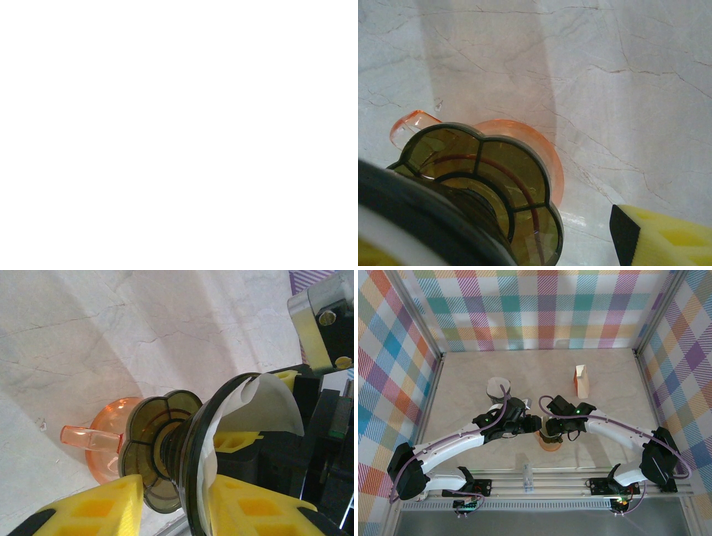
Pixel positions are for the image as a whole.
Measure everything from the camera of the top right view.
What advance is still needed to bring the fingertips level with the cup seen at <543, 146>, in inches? Estimated 3.9 in.
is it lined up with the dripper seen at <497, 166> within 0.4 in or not No.
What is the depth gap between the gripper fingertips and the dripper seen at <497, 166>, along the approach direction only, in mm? About 17 mm.
